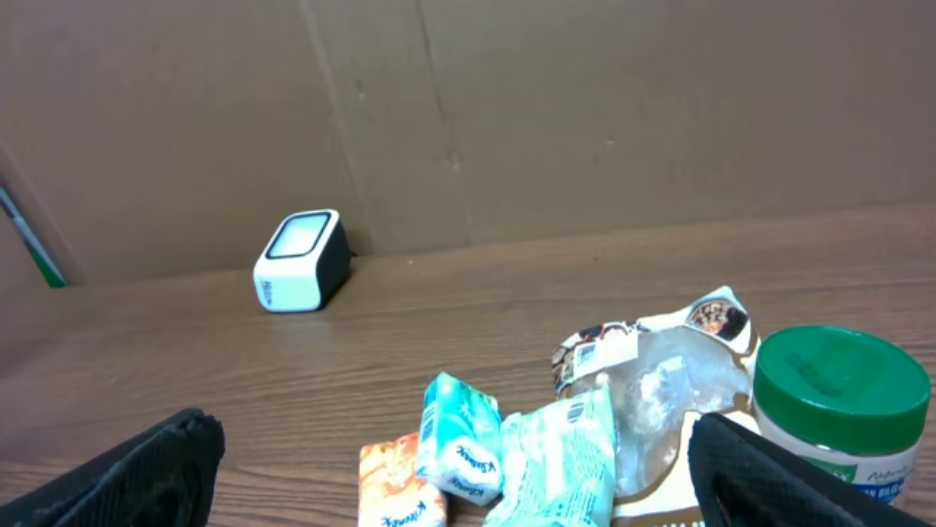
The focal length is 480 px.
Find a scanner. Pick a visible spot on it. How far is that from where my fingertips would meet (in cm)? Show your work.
Where the fingertips would meet: pixel (462, 436), depth ≈ 9.5 cm
Scanner: pixel (304, 262), depth ≈ 56.3 cm
Forward = object depth − fingertip depth = 56.3 − 9.5 = 46.8 cm
Right of the fingertips ≈ -18.9 cm
Down from the fingertips ≈ -3.3 cm
Distance = √(forward² + right² + down²) = √(46.8² + (-18.9)² + (-3.3)²) = 50.6 cm
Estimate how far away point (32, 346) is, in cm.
65.6
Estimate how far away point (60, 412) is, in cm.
48.6
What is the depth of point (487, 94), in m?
0.571
